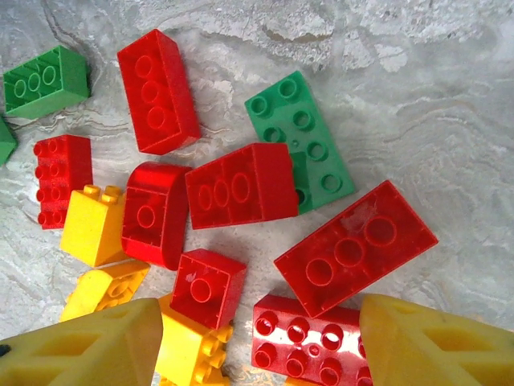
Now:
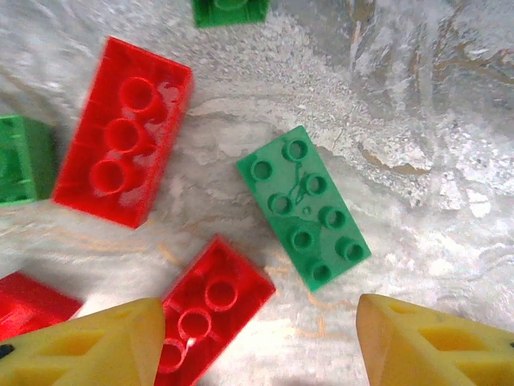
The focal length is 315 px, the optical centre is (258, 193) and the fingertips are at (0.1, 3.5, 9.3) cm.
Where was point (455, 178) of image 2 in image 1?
[360, 36]
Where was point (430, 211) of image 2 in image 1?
[334, 73]
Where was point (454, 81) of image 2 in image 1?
out of view
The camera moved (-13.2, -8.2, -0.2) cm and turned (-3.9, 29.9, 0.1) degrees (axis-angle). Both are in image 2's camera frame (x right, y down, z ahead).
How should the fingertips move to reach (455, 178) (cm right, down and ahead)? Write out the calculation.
In image 1: (360, 36)
Lens distortion: small
With the camera's turn undone = (360, 36) rotated by (3.9, -29.9, -0.1) degrees = (192, 13)
Parallax in x = 192 - 455 = -263 px
Pixels from centre = 192 - 258 = -66 px
Depth = (focal length * move right - pixels from centre * move ahead) / parallax = (315 * (-13.2) - (-66) * (-0.2)) / (-263) = (-4158 - 13.2) / (-263) = -4171.2 / (-263) = 15.9 cm
Right of the camera ~ 10.1 cm
Down from the camera ~ -0.7 cm
From the fingertips = (right, down, depth) - fingertips = (10.1, -0.7, 15.9) - (0.1, 3.5, 9.3) = (10.0, -4.2, 6.6) cm
Is that point where the fingertips would close? no
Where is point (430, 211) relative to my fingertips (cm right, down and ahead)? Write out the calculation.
In image 1: (334, 73)
Lens distortion: small
With the camera's turn undone = (334, 73) rotated by (3.9, -29.9, -0.1) degrees = (165, 46)
Parallax in x = 165 - 430 = -265 px
Pixels from centre = 165 - 258 = -93 px
Depth = (focal length * move right - pixels from centre * move ahead) / parallax = (315 * (-13.2) - (-93) * (-0.2)) / (-265) = (-4158 - 18.6) / (-265) = -4176.6 / (-265) = 15.8 cm
Right of the camera ~ 8.8 cm
Down from the camera ~ 0.9 cm
From the fingertips = (right, down, depth) - fingertips = (8.8, 0.9, 15.8) - (0.1, 3.5, 9.3) = (8.7, -2.6, 6.5) cm
Is that point where the fingertips would close? no
